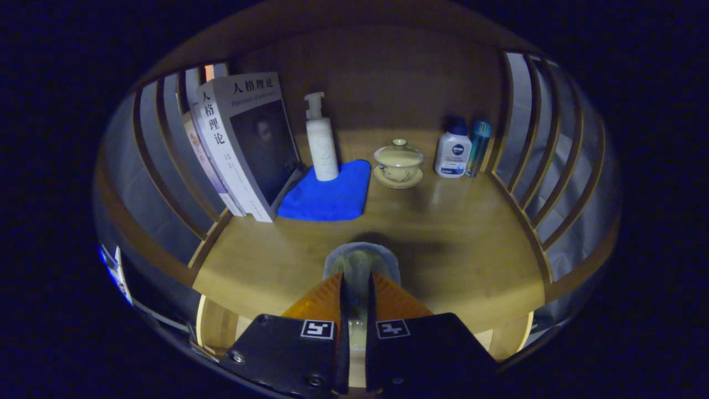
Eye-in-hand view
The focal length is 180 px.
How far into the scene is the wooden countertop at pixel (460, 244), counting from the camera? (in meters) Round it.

0.20 m

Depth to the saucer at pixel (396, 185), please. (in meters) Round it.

0.29 m

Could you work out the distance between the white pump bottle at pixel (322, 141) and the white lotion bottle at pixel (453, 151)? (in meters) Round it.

0.22 m

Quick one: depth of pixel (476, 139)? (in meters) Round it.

0.26 m

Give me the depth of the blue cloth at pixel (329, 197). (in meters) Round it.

0.26 m

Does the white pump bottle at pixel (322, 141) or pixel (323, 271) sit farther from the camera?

The white pump bottle at pixel (322, 141)

